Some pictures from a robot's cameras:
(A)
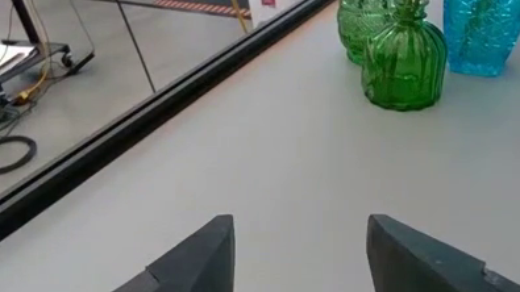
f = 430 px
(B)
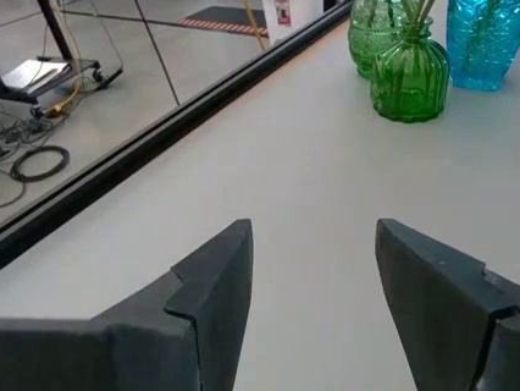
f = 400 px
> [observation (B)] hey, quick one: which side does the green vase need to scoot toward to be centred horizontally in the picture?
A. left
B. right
A
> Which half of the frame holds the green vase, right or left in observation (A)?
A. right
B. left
A
